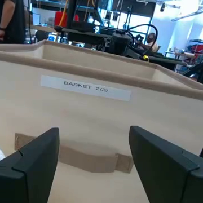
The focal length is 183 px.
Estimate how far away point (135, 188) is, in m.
0.242
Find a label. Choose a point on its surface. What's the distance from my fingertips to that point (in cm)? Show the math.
Where the fingertips would meet: at (97, 135), depth ≈ 11.0 cm
Label: at (85, 87), depth ≈ 19.8 cm
Ahead = object depth − fingertip depth = 19.8 − 11.0 = 8.8 cm
Right of the fingertips ≈ -0.4 cm
Down from the fingertips ≈ -3.6 cm
Total distance = √(ahead² + right² + down²) = √(8.8² + (-0.4)² + (-3.6)²) = 9.5 cm
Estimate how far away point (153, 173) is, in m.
0.079
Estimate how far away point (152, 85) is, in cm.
19.0
